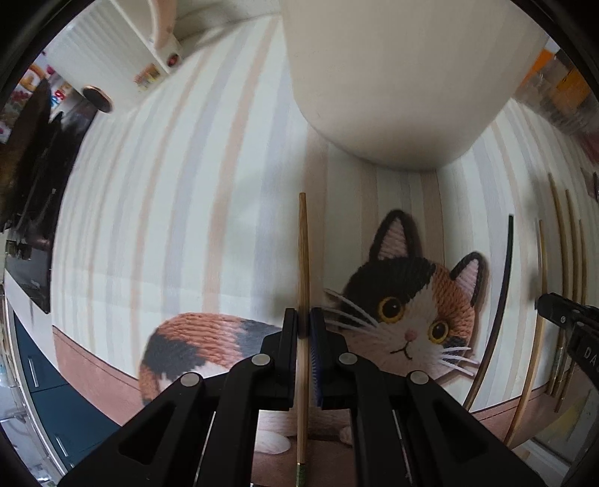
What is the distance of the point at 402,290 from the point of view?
5.03 inches

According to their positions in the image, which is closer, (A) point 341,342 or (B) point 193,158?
(A) point 341,342

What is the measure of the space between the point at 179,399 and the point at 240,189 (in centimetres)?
13.2

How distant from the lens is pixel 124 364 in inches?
5.62

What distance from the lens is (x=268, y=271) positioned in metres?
0.139

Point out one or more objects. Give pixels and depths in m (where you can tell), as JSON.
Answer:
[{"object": "calico cat", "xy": [415, 306], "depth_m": 0.125}, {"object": "large white container", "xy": [392, 75]}, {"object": "striped placemat", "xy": [187, 209], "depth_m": 0.153}, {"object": "light wooden chopstick", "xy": [302, 254], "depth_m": 0.132}]

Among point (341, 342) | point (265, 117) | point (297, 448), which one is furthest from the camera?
point (265, 117)

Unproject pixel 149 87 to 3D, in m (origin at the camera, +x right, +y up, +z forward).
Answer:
(-0.186, 0.210, 0.180)

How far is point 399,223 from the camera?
5.26 inches

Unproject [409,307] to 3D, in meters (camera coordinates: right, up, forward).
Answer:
(0.068, -0.032, 0.126)

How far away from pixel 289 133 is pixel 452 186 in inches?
4.97

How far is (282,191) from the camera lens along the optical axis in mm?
145

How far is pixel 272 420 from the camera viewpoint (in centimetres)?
12.4

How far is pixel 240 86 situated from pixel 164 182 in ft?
0.372

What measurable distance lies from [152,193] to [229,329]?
0.130 meters

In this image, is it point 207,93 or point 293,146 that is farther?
point 207,93

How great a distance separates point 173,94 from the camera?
7.06 inches

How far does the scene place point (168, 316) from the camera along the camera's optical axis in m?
0.143
